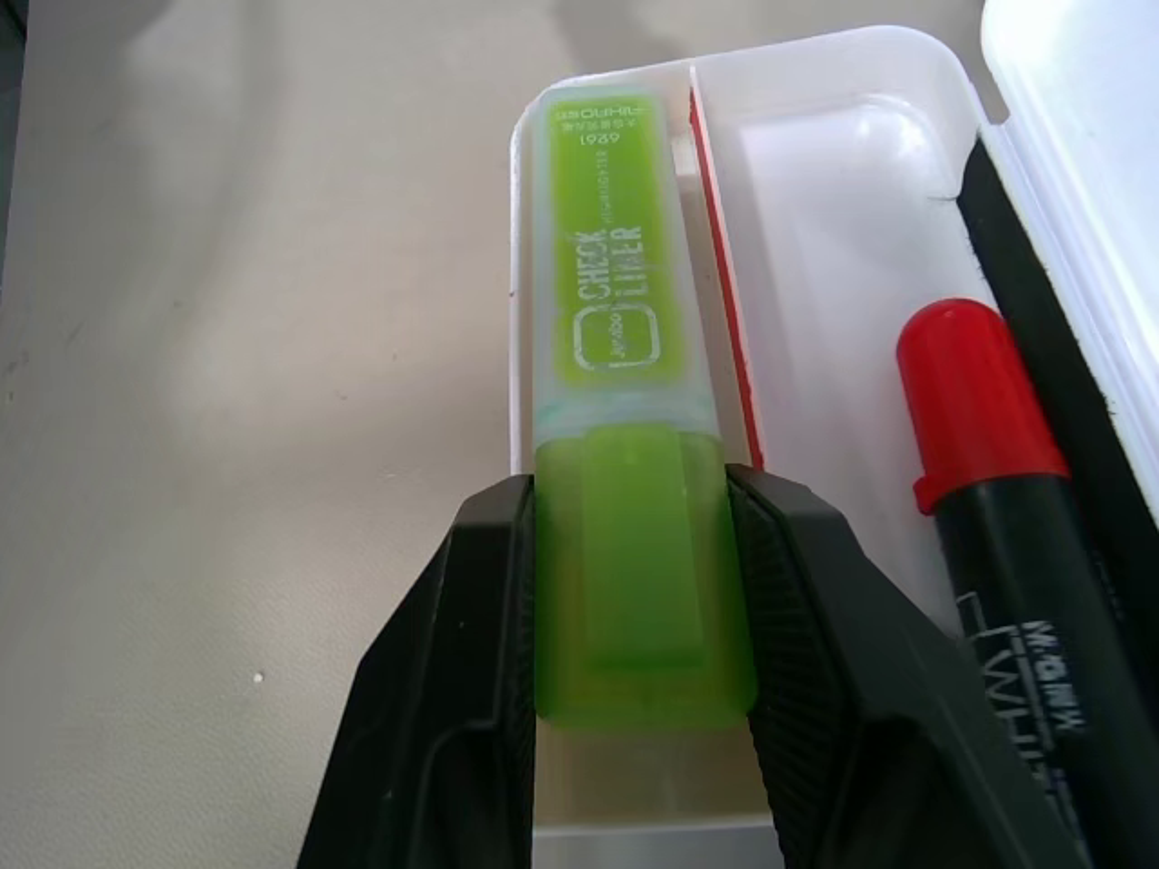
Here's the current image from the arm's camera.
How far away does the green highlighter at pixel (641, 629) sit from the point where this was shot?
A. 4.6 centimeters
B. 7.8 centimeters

B.

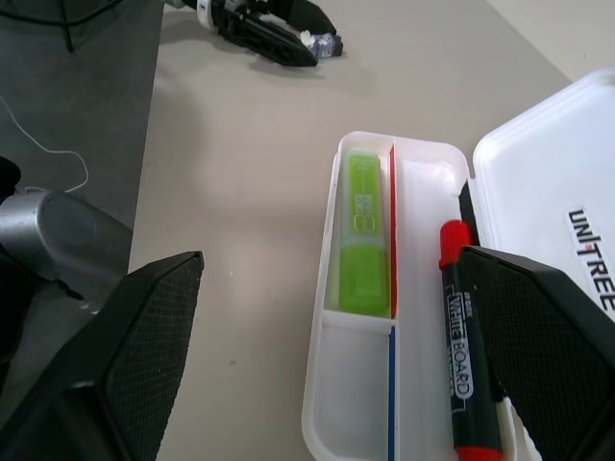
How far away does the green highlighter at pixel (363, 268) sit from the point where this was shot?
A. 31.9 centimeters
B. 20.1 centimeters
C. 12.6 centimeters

B.

